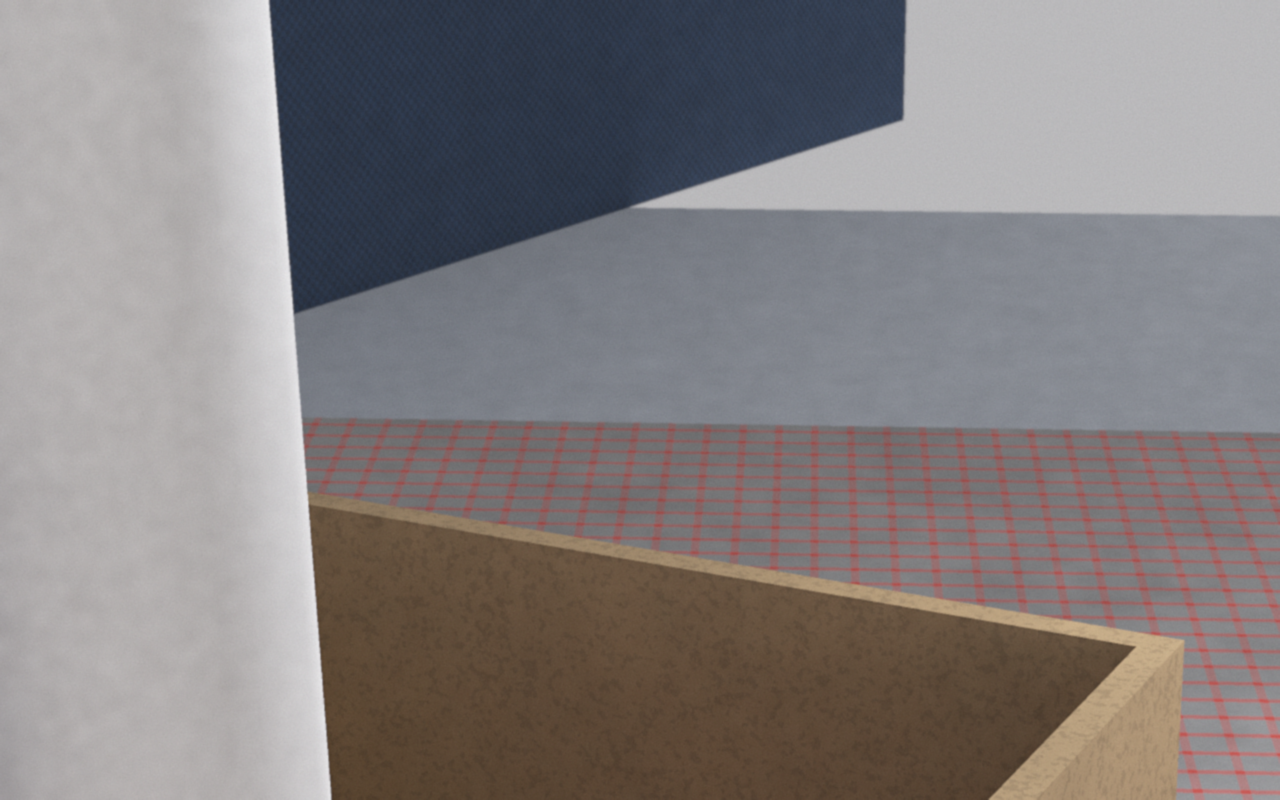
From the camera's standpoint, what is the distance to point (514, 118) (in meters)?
5.277

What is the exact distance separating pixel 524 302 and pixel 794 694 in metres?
3.849

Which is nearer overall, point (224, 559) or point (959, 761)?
point (224, 559)

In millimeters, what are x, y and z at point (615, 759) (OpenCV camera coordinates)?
(-9, 131, 1211)

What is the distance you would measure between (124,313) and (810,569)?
99.8cm

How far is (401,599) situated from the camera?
4.051 ft

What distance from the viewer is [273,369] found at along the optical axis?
0.720 meters

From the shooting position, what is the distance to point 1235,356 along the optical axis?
473.2 centimetres

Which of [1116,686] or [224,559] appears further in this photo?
[1116,686]

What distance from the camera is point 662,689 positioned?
119.4 centimetres

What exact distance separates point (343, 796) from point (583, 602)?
0.142 m

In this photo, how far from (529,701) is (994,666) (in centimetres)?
18.6

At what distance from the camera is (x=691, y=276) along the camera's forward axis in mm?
5146

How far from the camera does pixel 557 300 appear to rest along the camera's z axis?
5014 mm

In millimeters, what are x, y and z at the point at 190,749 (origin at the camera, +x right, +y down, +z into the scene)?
(-97, 75, 718)

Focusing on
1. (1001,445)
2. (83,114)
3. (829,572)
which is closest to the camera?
(83,114)

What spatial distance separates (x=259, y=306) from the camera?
0.714 metres

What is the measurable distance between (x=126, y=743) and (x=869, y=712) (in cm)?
48.3

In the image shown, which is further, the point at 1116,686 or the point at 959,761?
the point at 959,761

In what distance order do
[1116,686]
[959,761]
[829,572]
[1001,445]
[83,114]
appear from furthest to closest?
[1001,445]
[829,572]
[959,761]
[1116,686]
[83,114]

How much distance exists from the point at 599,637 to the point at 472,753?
0.253ft

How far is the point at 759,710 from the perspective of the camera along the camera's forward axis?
1178 millimetres

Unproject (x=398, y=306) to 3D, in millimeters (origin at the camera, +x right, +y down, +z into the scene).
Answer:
(-362, -140, 4982)
